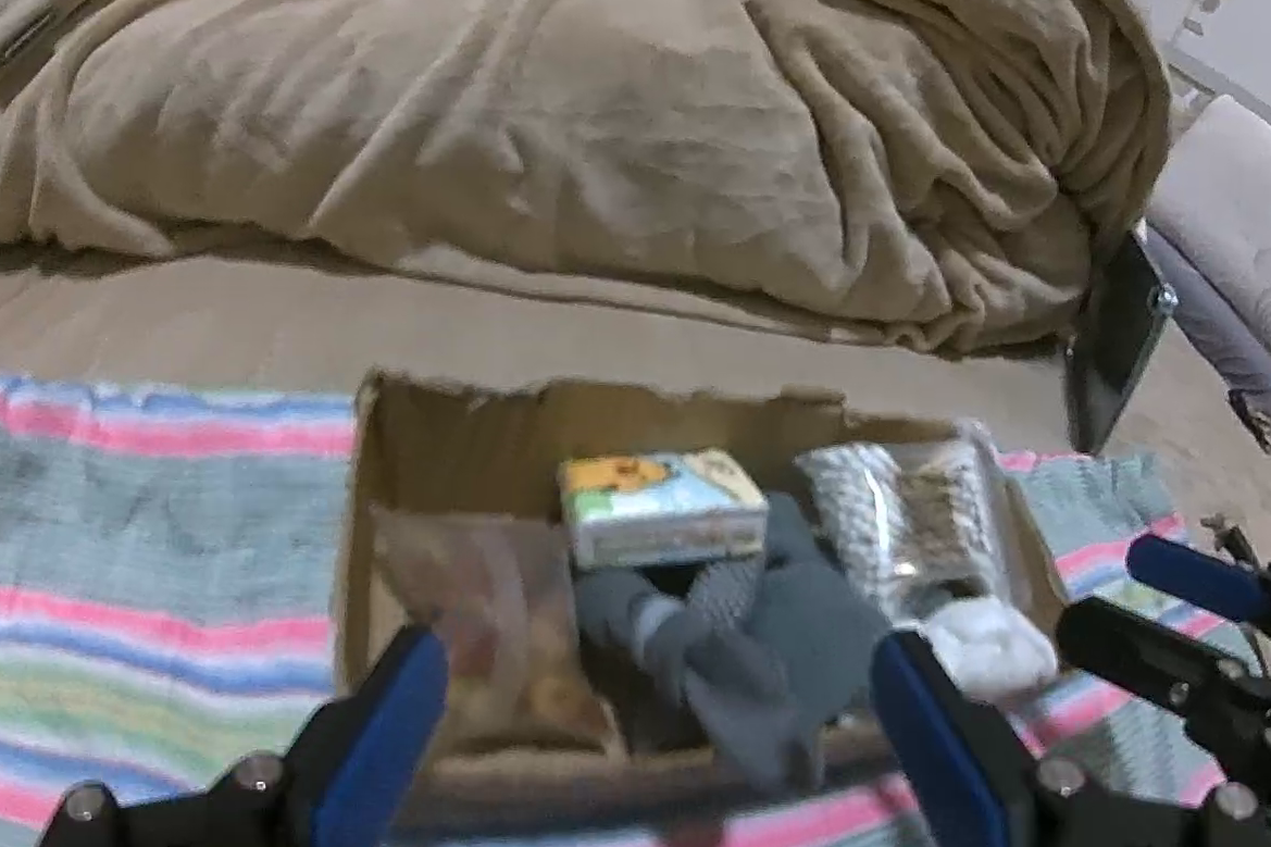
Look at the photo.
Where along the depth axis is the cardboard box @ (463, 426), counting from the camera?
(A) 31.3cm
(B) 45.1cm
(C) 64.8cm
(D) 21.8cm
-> D
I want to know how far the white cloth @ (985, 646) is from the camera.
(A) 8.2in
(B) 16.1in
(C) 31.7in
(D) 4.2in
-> A
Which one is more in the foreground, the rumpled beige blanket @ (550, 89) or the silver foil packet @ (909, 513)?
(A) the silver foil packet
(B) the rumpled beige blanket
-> A
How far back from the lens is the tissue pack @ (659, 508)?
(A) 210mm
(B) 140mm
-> A
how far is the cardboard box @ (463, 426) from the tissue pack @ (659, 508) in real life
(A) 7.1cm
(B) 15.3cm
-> A
